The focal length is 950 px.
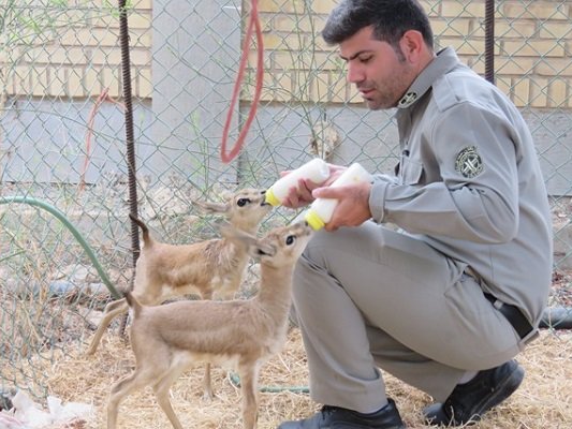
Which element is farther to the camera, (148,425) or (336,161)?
(336,161)

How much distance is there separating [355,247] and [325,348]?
16.5 inches

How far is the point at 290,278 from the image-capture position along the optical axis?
386cm

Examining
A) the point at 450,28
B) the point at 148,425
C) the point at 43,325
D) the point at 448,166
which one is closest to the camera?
the point at 448,166

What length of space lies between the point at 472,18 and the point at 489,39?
197cm

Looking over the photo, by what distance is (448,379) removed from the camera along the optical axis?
3.94 metres

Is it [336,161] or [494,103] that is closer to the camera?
[494,103]

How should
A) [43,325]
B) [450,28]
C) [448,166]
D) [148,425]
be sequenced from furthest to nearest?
[450,28]
[43,325]
[148,425]
[448,166]

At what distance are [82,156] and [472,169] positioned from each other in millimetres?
3864

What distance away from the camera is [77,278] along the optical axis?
572 centimetres

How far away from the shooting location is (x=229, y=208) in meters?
4.64

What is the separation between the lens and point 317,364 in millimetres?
3752

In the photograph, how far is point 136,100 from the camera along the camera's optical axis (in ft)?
22.2

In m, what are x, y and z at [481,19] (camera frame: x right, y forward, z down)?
(1.37, 6.66, -1.36)

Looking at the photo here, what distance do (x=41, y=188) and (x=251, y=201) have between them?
1808mm

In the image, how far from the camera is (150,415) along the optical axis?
4219 mm

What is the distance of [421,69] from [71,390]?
223 cm

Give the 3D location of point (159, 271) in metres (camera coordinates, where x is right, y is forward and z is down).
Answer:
(-0.63, 4.71, 0.28)

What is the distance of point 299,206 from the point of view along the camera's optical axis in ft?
13.1

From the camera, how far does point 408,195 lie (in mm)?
3385

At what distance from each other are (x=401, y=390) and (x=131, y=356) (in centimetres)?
143

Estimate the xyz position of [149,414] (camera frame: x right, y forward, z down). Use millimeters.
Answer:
(-606, 4227, 889)
